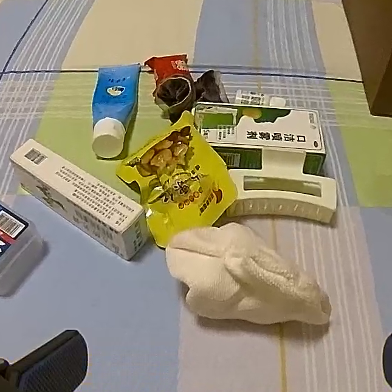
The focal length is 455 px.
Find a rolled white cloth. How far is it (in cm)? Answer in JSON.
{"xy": [247, 281], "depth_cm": 26.0}
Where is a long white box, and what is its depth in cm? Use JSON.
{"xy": [80, 200], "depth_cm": 31.1}
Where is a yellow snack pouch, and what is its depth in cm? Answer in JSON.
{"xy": [178, 180], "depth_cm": 34.0}
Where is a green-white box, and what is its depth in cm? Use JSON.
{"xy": [265, 139], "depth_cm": 36.9}
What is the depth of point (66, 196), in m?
0.313
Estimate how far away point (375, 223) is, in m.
0.369
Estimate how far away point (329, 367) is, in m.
0.298
